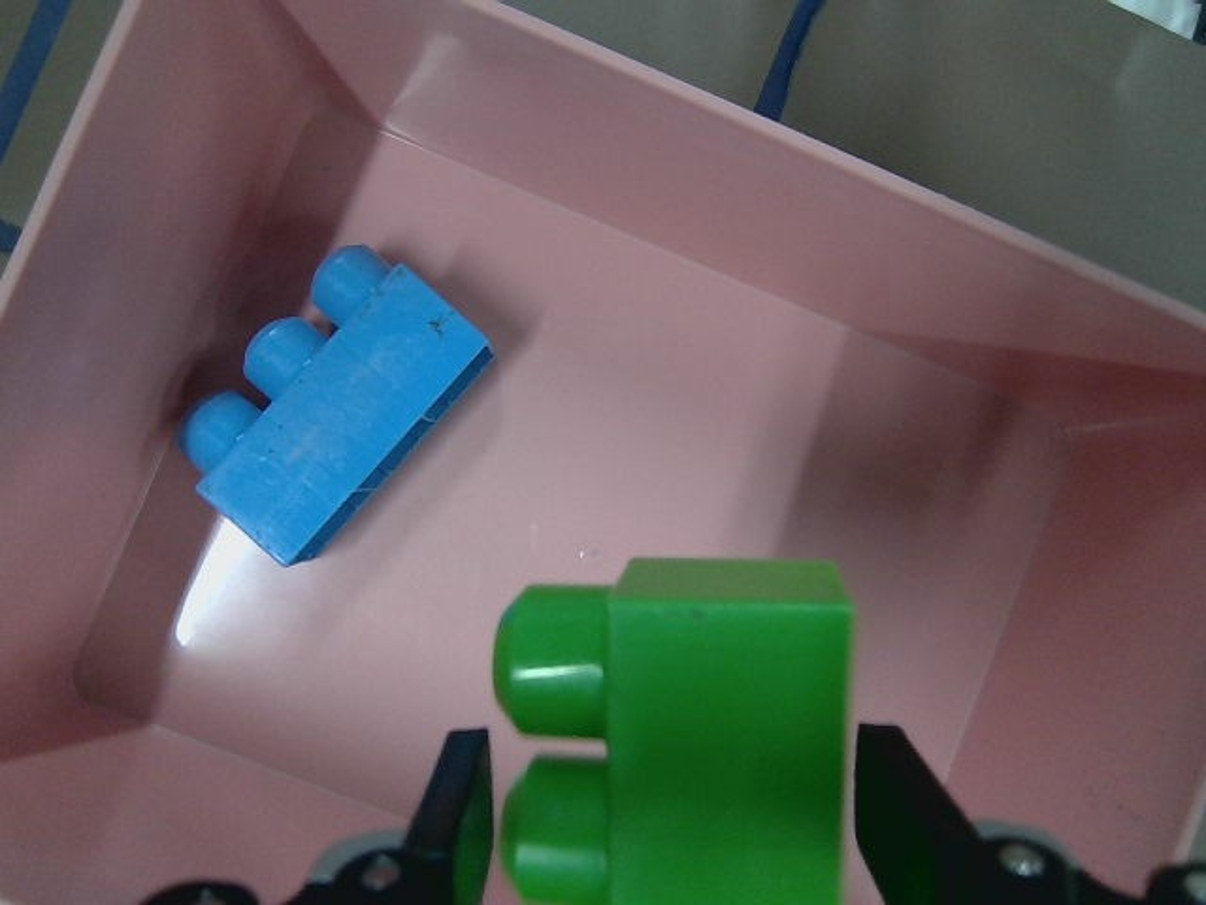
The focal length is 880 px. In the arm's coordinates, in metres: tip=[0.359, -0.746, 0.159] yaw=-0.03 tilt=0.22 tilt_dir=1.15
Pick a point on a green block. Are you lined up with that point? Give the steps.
Green block: pixel (705, 668)
Spot straight below the gripper: (671, 768)
Error right in the image ≈ 0.003 m
Error up in the image ≈ 0.020 m
Image right, in the arm's axes = (cos(yaw), sin(yaw)) = (cos(-0.03), sin(-0.03)) = (1.000, -0.030)
Image up, in the arm's axes = (-sin(yaw), cos(yaw)) = (0.030, 1.000)
Move = error right × image right + error up × image up = 0.003 × (1.000, -0.030) + 0.020 × (0.030, 1.000) = (0.004, 0.020) m
New position = tip + move = (0.359, -0.746) + (0.004, 0.020) = (0.363, -0.726) m
Distance to move = √(0.004² + 0.020²) = 0.02040 m
Lined up (within 0.02 m)? 0.02040 ≥ 0.02, so no
